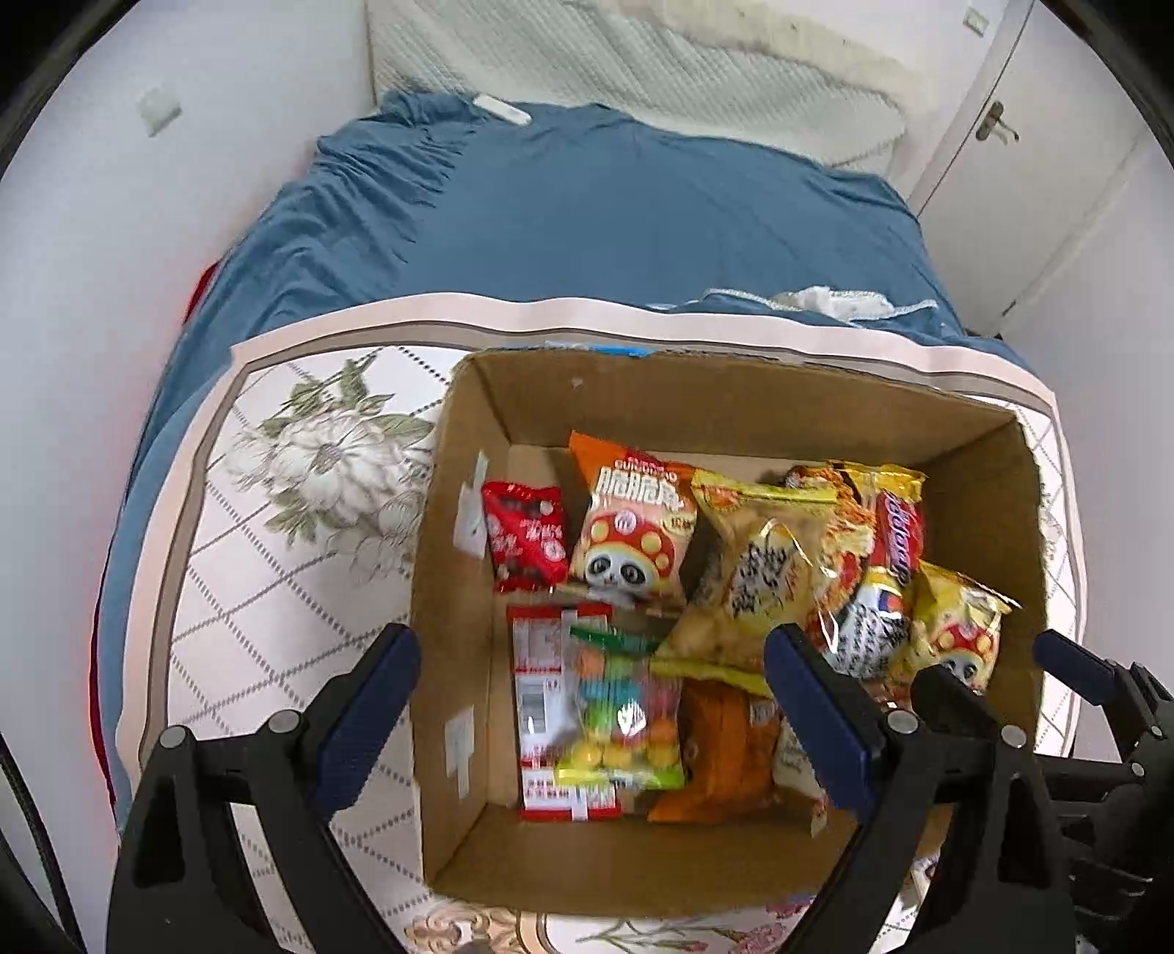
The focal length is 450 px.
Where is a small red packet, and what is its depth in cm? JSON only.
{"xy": [525, 535], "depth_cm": 24.9}
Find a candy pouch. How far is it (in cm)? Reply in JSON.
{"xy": [624, 705], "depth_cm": 23.6}
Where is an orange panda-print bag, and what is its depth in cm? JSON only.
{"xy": [635, 531], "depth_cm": 24.5}
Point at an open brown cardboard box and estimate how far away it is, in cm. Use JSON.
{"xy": [470, 513], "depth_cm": 23.0}
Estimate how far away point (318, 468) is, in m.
0.260
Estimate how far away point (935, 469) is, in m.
0.261
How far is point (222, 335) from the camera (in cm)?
48.1
